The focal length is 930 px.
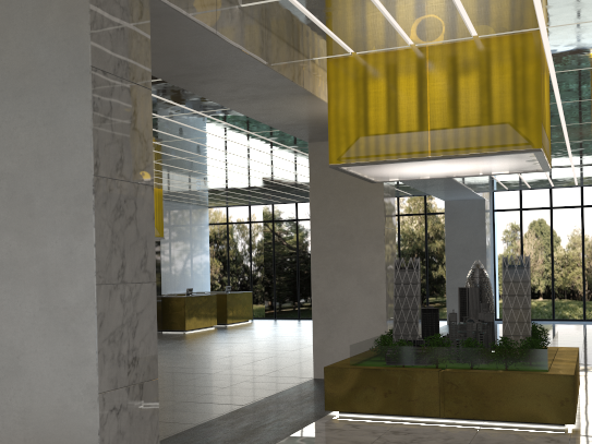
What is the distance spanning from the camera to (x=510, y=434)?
14758 mm

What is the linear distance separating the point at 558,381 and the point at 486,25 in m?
5.33

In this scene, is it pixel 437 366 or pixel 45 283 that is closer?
pixel 45 283

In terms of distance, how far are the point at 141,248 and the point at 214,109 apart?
11116mm

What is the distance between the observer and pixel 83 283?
8.38m

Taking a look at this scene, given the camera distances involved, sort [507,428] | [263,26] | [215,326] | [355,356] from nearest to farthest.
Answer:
[263,26]
[507,428]
[355,356]
[215,326]

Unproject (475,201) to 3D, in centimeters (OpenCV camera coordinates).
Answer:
(735, -81, 4347)

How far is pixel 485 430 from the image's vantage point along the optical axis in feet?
49.6

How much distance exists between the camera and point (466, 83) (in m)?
15.5

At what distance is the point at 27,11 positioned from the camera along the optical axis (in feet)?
28.4

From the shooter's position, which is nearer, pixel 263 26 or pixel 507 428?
pixel 263 26

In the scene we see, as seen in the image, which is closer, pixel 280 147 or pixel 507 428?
pixel 507 428

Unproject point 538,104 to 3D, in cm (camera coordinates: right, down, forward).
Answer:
(338, -169, 1520)

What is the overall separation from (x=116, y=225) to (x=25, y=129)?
1.26 m

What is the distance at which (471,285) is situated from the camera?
1974 cm

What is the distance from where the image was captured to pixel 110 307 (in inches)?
339

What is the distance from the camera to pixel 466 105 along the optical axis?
50.7ft

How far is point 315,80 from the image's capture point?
53.6 feet

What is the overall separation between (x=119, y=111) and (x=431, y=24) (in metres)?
6.62

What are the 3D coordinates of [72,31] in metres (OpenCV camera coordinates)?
(-2.02, -1.78, 8.51)

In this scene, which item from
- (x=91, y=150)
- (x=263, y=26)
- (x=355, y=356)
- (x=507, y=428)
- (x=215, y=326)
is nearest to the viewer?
(x=91, y=150)

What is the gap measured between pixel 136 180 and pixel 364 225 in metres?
12.8

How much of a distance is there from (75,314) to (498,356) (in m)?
9.09
